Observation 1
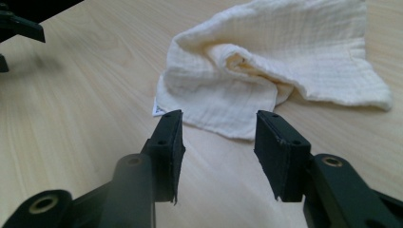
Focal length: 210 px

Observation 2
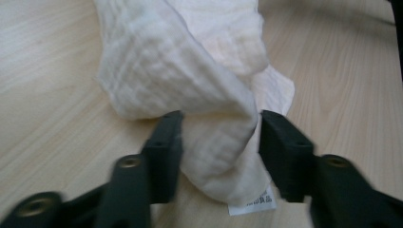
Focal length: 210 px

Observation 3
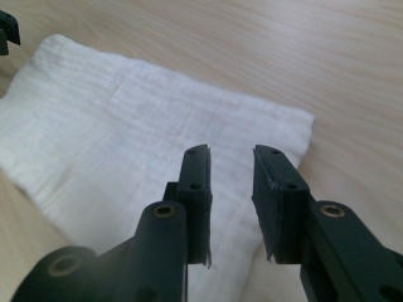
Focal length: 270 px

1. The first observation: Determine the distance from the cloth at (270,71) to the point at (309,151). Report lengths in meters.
0.133m
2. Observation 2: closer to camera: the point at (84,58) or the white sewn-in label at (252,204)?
the white sewn-in label at (252,204)
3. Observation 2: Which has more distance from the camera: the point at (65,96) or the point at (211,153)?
the point at (65,96)
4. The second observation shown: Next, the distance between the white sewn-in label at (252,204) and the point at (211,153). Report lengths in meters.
0.046m
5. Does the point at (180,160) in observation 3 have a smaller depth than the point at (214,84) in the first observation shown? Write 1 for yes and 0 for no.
1
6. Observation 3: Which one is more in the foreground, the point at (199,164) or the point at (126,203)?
the point at (199,164)
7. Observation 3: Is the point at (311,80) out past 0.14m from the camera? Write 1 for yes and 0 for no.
1
